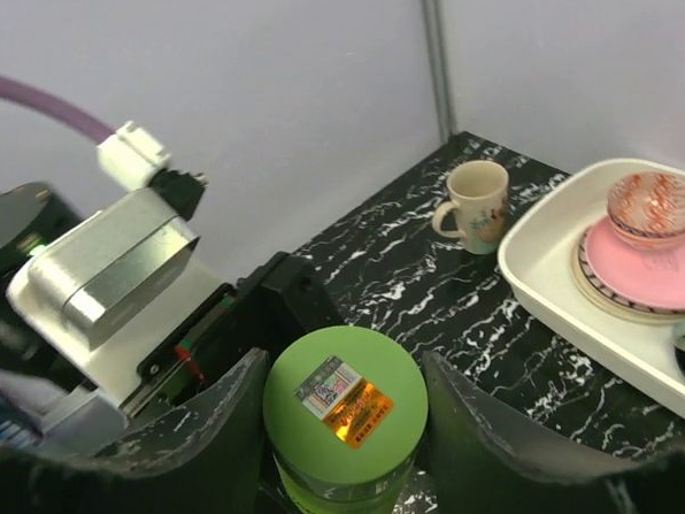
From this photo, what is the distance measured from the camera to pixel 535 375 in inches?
20.84

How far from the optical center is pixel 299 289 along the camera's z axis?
186 mm

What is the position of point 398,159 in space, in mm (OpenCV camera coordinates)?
(118, -206, 952)

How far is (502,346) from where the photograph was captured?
56.5 cm

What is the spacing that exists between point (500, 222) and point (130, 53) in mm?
548

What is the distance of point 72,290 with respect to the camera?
127mm

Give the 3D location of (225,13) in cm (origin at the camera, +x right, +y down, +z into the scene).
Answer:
(-16.1, -33.7, 62.7)

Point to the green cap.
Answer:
[345,404]

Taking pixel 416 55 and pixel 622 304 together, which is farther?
pixel 416 55

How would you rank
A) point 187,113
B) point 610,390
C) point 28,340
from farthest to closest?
point 187,113, point 610,390, point 28,340

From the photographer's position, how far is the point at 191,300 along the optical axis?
174mm

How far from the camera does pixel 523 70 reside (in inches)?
29.51

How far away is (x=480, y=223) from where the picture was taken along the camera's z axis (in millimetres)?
641

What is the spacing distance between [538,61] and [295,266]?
700 millimetres

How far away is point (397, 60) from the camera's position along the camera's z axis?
2.697ft

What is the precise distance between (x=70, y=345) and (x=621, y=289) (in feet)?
1.958

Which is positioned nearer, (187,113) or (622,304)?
(622,304)

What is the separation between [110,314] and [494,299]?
0.556 m
